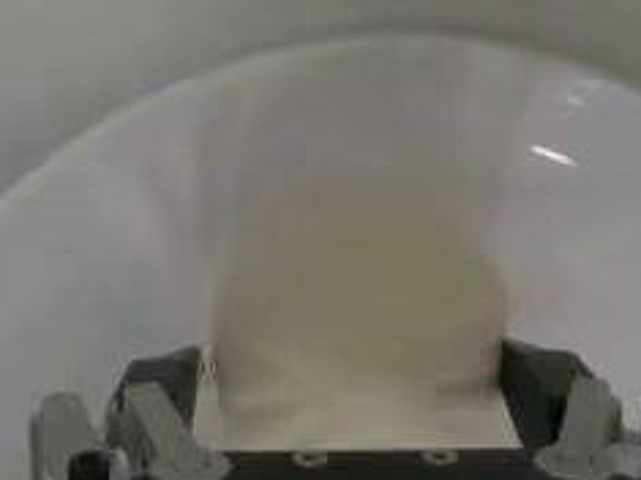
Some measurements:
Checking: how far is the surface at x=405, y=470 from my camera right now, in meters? 0.164
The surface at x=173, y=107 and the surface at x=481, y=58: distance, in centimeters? 8.3
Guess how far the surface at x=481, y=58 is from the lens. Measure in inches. 9.4
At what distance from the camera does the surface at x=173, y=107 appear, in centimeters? 22.6
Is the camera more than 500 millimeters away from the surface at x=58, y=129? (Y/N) N.
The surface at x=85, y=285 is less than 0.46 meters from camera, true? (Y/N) Y.
